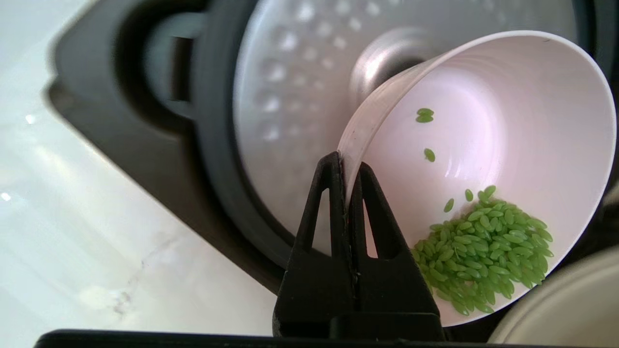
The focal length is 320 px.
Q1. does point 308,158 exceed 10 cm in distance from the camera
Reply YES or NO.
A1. YES.

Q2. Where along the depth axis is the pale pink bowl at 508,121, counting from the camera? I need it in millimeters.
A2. 173 mm.

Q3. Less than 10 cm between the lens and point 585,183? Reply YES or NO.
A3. NO.

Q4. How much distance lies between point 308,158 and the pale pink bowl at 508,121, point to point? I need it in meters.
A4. 0.113 m.

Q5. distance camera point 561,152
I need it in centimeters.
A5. 15.5 cm.

